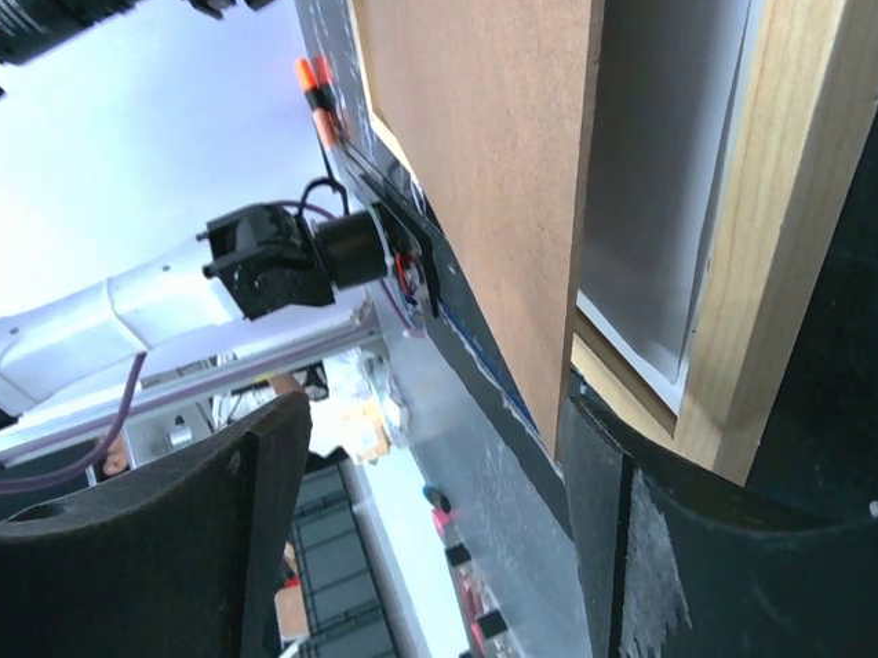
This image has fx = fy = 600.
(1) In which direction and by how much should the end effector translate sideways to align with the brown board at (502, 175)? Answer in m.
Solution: Right: 0.020 m
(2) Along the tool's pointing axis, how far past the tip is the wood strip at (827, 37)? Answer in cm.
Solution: 0.6 cm
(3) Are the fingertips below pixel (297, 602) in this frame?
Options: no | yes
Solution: no
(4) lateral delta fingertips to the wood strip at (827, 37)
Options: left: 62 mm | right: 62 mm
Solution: right: 62 mm
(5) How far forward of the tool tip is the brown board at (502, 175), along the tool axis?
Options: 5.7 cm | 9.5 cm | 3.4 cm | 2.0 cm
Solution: 5.7 cm
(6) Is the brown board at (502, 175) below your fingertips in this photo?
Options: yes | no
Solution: no
